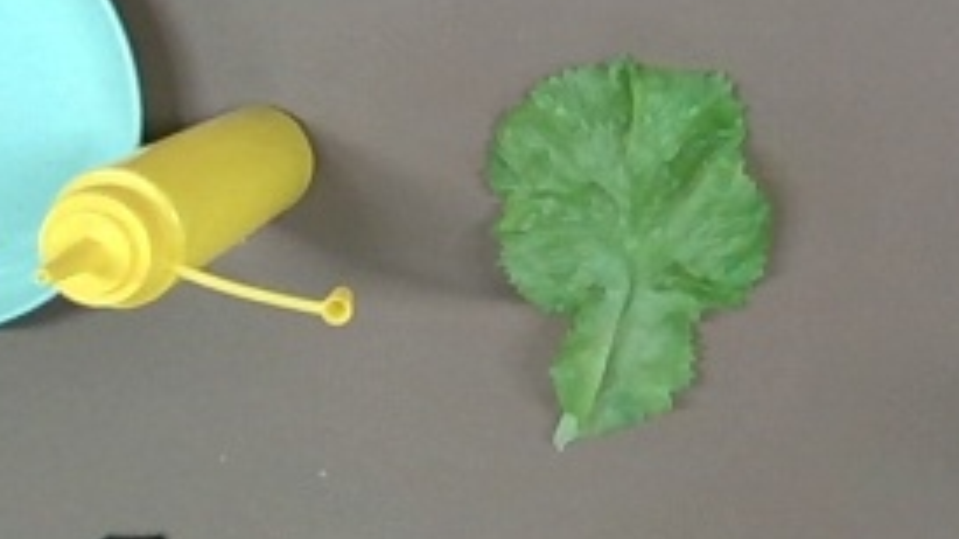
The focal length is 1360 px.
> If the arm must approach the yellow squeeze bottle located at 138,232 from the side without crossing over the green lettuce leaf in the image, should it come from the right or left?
Left.
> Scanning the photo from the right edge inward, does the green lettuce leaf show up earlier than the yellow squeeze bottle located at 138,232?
Yes.
